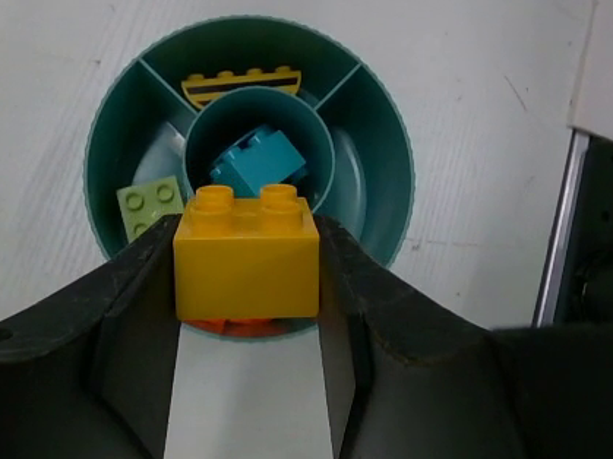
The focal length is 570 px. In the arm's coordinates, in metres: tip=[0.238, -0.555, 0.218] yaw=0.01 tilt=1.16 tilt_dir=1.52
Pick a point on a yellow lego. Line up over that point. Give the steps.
Yellow lego: at (245, 252)
Where the gripper would land: (248, 228)
Offset right in the picture ≈ -0.002 m
Offset up in the picture ≈ -0.009 m
Picture right, in the arm's axes = (cos(yaw), sin(yaw)) = (cos(0.01), sin(0.01)) = (1.000, 0.010)
Picture up, in the arm's axes = (-sin(yaw), cos(yaw)) = (-0.010, 1.000)
Move = offset right × picture right + offset up × picture up = -0.002 × (1.000, 0.010) + (-0.009) × (-0.010, 1.000) = (-0.002, -0.009) m
New position = tip + move = (0.238, -0.555) + (-0.002, -0.009) = (0.236, -0.564) m
Length of the move = √((-0.002)² + (-0.009)²) = 0.009 m
Lined up before moving (within 0.02 m)? 0.009 < 0.02, so yes
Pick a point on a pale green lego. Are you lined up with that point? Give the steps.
Pale green lego: at (147, 202)
Where the gripper would land: (248, 228)
Offset right in the picture ≈ -0.041 m
Offset up in the picture ≈ 0.036 m
Picture right, in the arm's axes = (cos(yaw), sin(yaw)) = (cos(0.01), sin(0.01)) = (1.000, 0.010)
Picture up, in the arm's axes = (-sin(yaw), cos(yaw)) = (-0.010, 1.000)
Move = offset right × picture right + offset up × picture up = -0.041 × (1.000, 0.010) + 0.036 × (-0.010, 1.000) = (-0.041, 0.036) m
New position = tip + move = (0.238, -0.555) + (-0.041, 0.036) = (0.197, -0.519) m
Length of the move = √((-0.041)² + 0.036²) = 0.055 m
Lined up (within 0.02 m)? 0.055 ≥ 0.02, so no
